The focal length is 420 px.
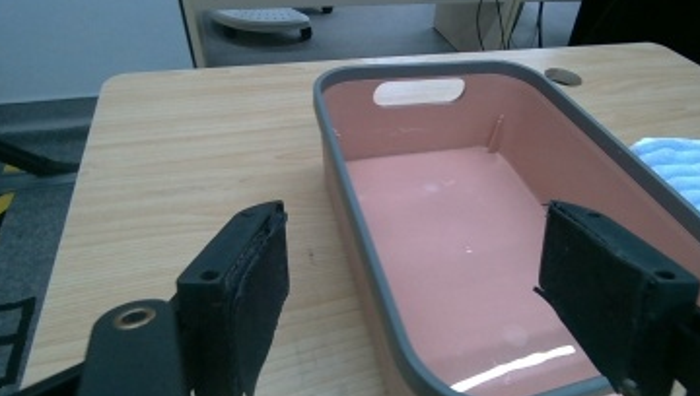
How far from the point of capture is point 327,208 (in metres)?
0.342

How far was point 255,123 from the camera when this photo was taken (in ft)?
1.389

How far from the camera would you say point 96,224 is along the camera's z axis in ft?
1.040

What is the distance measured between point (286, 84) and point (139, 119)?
15.8 cm

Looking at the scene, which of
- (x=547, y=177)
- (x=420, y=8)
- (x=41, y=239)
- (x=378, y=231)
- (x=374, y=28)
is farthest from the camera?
(x=420, y=8)

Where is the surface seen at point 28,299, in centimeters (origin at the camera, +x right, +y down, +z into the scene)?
(-68.8, 21.9, 92.4)

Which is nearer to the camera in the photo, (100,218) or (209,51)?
(100,218)

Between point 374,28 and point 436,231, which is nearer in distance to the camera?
point 436,231

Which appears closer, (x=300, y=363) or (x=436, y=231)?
(x=300, y=363)

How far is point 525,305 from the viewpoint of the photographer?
27.8cm

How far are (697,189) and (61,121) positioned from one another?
1601mm

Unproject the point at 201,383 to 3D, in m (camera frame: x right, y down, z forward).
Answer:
(-0.025, 0.031, 0.071)

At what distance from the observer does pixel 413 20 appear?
2158 millimetres

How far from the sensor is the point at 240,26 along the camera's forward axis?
1820mm

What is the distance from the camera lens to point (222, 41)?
6.058 ft

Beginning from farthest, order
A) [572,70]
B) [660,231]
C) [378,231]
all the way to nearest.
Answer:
[572,70]
[378,231]
[660,231]

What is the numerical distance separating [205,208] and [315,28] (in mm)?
1864

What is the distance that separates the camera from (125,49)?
1.300m

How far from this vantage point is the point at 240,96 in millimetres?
458

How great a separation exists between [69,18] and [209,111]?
3.511ft

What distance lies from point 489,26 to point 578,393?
1.775 m

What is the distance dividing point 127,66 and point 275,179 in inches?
48.15

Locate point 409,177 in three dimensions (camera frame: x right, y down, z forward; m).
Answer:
(0.053, -0.018, 0.370)
